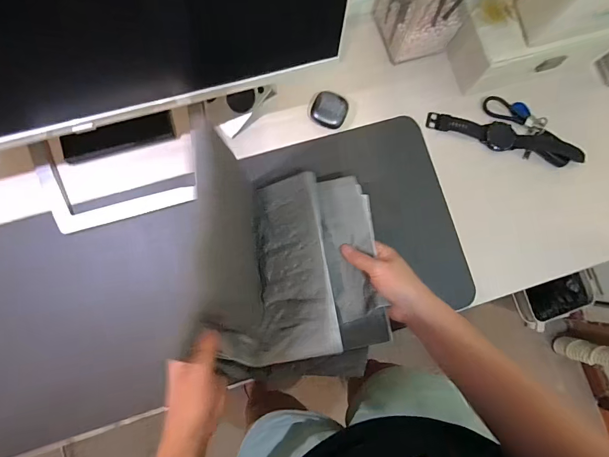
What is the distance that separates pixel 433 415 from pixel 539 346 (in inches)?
41.17

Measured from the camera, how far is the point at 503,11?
0.455 meters

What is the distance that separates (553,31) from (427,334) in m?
0.418

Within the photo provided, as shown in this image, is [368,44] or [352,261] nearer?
[352,261]

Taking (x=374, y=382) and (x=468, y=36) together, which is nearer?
(x=468, y=36)

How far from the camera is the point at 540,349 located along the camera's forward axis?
3.974 feet

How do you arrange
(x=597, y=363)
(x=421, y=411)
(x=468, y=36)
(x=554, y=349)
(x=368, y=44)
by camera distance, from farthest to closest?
(x=554, y=349) > (x=597, y=363) > (x=368, y=44) > (x=468, y=36) > (x=421, y=411)

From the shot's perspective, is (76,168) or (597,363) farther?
(597,363)

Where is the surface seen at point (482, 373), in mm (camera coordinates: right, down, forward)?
(184, 149, 363)

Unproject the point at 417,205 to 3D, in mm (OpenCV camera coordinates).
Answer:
(180, -36, 563)

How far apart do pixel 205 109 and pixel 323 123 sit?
6.98 inches

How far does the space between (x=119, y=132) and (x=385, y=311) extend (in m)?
0.458

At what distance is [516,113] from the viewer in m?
0.542

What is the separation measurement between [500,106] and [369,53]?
0.216 metres

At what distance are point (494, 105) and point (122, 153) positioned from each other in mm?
573

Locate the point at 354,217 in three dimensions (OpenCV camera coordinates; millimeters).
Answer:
(65, -14, 461)

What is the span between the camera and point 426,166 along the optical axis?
1.782ft

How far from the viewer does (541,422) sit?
1.072 ft

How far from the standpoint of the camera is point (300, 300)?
0.395 m

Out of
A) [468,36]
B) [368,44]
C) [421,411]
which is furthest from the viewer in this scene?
[368,44]

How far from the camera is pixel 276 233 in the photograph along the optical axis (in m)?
0.455

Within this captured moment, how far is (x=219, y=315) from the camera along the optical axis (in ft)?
1.151

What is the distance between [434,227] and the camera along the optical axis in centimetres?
54.8
